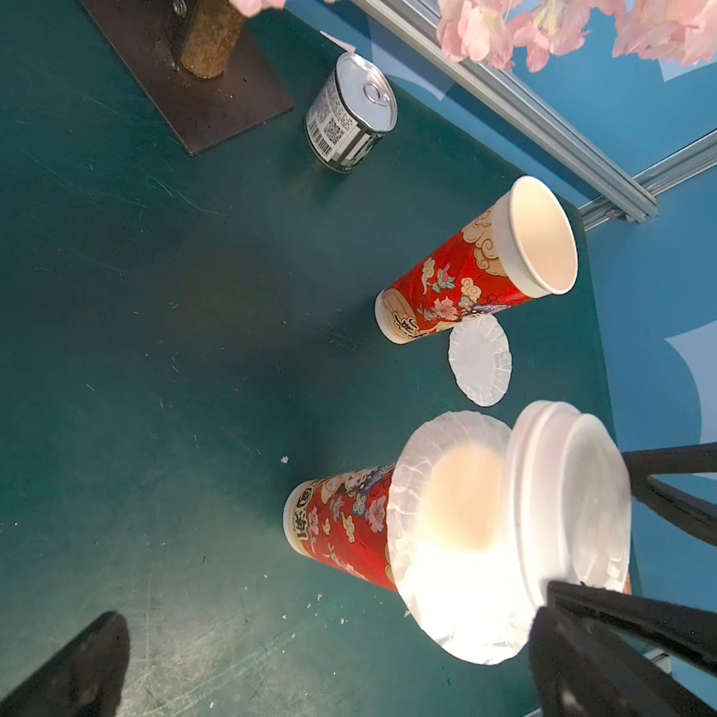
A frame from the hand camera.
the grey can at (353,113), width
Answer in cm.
7.2
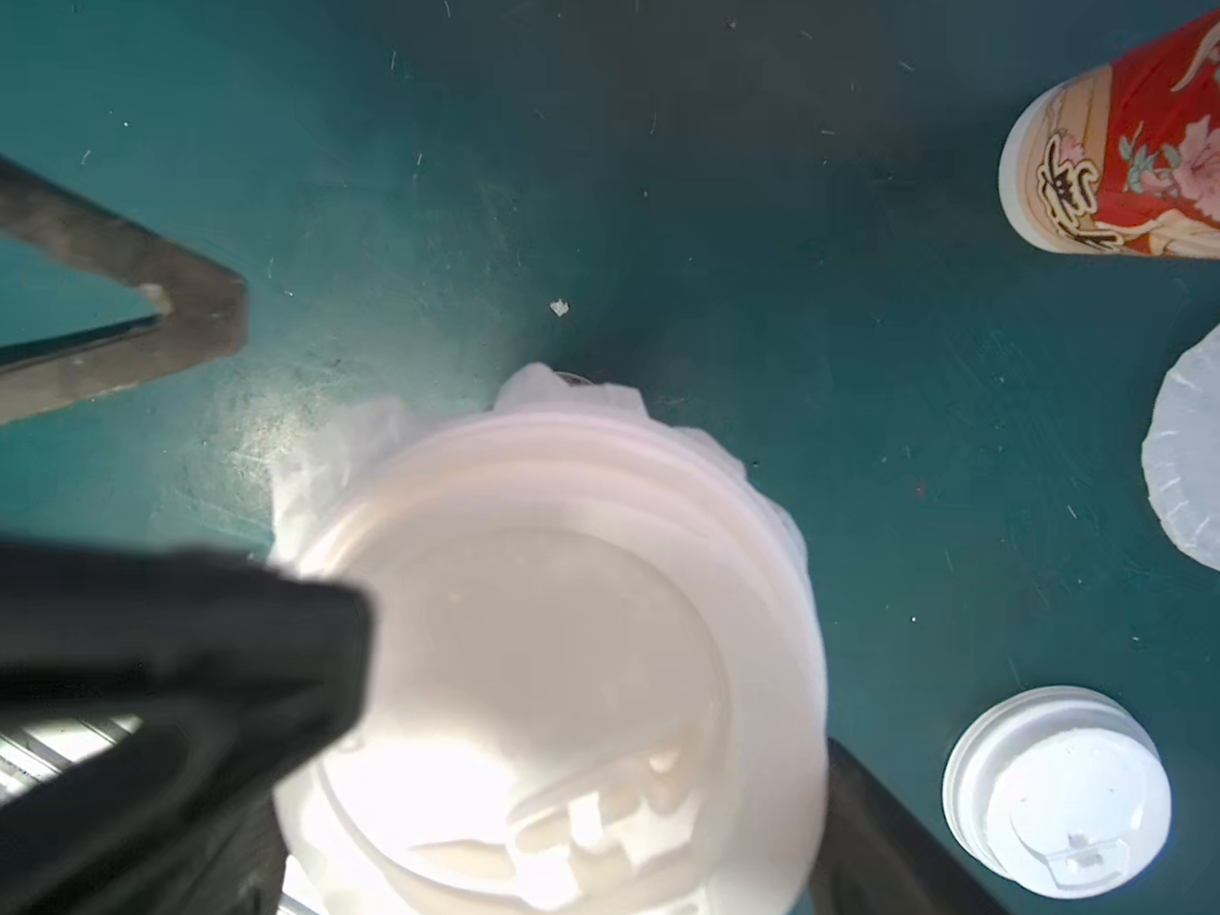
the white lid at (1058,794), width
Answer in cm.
9.6
